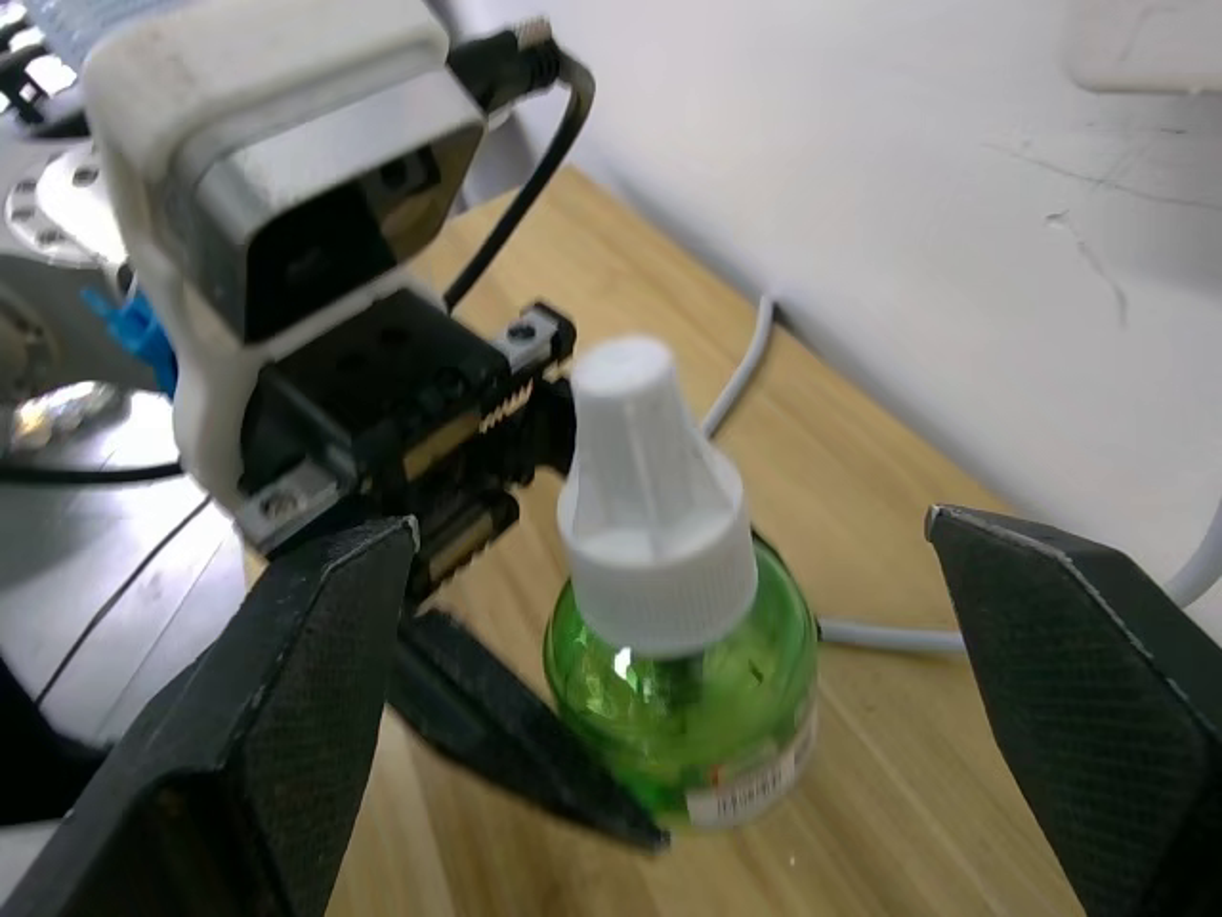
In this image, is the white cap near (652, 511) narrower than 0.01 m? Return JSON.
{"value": false}
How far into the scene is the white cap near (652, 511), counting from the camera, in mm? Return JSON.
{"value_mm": 107}
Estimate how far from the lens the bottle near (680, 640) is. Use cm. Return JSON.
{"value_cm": 11.7}
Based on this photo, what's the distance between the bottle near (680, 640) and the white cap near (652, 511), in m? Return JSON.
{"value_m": 0.024}
